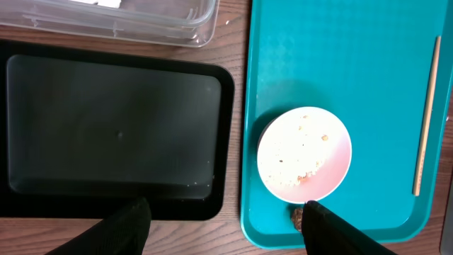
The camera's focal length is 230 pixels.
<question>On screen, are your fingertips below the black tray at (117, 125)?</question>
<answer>Yep</answer>
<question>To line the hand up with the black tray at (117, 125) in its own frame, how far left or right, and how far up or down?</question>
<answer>13.6 centimeters left, 4.9 centimeters down</answer>
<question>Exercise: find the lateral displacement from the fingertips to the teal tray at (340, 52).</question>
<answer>15.6 centimeters right</answer>
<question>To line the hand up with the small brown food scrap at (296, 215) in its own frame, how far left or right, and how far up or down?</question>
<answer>9.7 centimeters right, 18.0 centimeters down</answer>
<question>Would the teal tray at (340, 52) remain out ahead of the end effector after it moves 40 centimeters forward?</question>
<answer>Nope</answer>
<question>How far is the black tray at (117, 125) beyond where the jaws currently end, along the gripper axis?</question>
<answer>18.5 centimeters</answer>
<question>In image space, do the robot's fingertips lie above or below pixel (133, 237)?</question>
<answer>Above</answer>
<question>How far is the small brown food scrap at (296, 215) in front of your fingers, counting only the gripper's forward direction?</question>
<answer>16.5 centimeters</answer>
